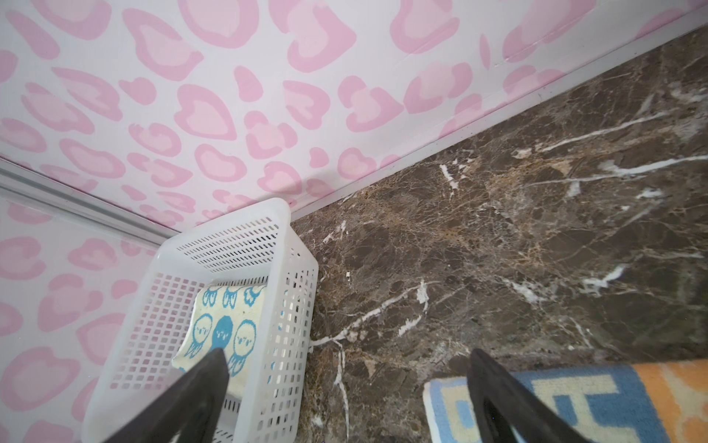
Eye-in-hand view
Which way, left or right, should the robot turn its wrist to bring the towel at (227, 306) to the middle of the picture? Answer: left
Taking max over x of the image's centre point and the towel at (227, 306), which would be picked, the centre or the object? Answer: the centre
